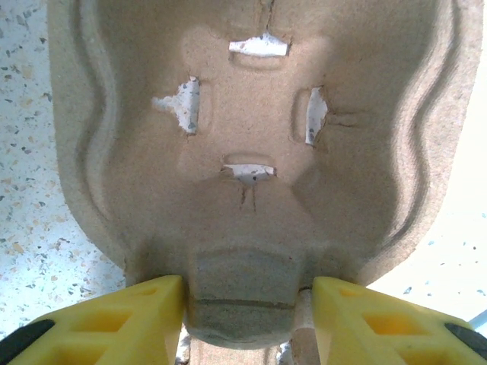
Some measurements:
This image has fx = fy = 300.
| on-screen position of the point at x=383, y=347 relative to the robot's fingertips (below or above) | Below |
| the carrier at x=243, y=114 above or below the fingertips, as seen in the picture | Above |
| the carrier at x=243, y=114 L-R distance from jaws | Left by 0.2 cm |
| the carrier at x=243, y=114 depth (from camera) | 11.5 cm |
